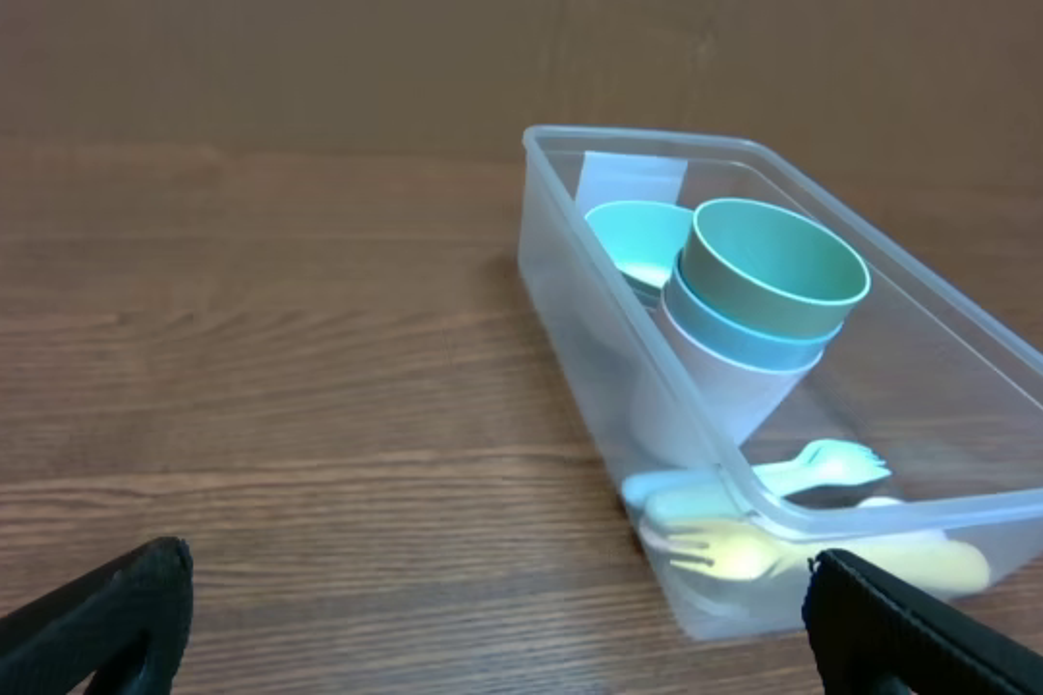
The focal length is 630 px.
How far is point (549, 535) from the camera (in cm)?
28.7
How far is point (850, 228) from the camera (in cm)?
37.3
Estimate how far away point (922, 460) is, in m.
0.326
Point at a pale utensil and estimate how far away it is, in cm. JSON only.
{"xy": [736, 553], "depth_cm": 21.4}
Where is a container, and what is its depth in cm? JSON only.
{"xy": [930, 387], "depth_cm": 32.3}
